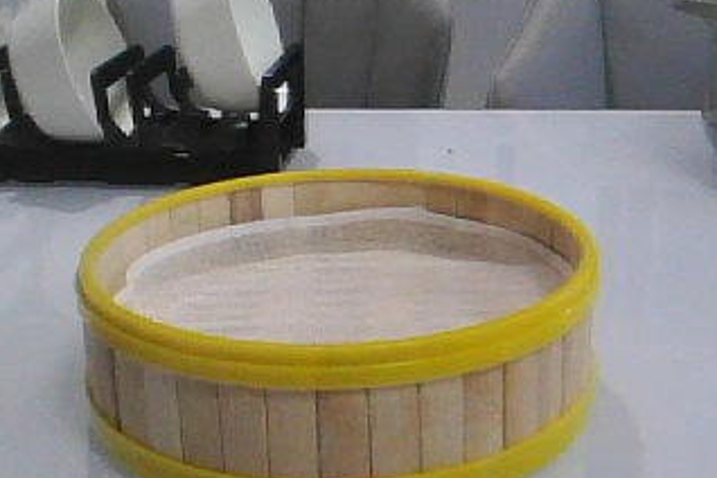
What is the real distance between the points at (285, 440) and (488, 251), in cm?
20.0
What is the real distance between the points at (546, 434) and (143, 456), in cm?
15.3
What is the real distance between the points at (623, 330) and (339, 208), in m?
0.16
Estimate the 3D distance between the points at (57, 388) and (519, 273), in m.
0.22
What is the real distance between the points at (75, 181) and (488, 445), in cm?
46.7
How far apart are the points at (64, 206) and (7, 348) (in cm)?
22.4
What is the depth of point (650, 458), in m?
0.45
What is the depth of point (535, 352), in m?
0.41
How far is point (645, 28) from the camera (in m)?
1.08
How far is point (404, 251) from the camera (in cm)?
57.2
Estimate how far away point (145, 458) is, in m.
0.42
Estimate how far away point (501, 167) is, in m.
0.82
